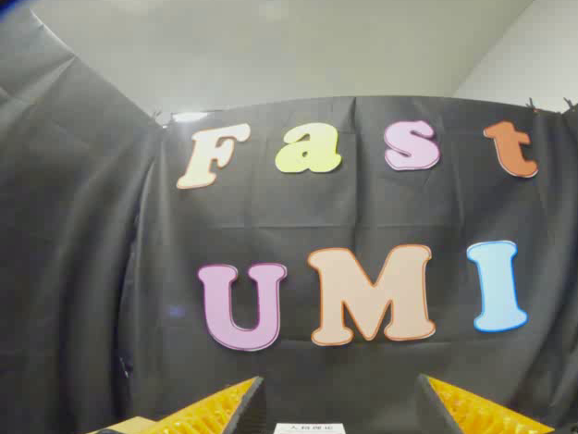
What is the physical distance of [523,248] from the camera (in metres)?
0.725

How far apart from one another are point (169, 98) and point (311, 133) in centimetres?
208.6

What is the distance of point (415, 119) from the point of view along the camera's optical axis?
3.401 feet

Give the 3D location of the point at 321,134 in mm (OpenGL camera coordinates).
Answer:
(108, 353, -1090)

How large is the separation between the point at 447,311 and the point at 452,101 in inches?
37.20

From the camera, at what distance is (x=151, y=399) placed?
81.2 cm

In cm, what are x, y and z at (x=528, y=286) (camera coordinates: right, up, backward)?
(70.4, -21.2, -67.3)

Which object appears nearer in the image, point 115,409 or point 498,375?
point 498,375

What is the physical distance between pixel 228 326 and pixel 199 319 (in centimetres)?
11.5

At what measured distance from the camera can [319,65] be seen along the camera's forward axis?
233.4cm

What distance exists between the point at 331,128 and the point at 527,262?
86.2cm

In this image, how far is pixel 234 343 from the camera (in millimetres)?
869

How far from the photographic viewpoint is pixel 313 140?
1089 mm

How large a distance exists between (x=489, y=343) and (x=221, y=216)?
0.985 meters

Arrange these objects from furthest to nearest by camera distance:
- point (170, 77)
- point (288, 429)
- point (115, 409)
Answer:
point (170, 77), point (115, 409), point (288, 429)

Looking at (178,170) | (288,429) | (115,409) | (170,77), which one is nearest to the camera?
(288,429)

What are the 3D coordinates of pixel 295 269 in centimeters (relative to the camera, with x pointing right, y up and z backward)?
(1.8, -18.2, -90.7)

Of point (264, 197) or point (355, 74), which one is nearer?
point (264, 197)

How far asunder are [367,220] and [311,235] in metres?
0.181

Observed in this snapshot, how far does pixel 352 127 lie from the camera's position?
1077mm

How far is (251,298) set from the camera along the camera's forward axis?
2.991 ft

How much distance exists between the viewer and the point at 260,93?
261.0cm

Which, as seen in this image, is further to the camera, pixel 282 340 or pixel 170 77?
pixel 170 77
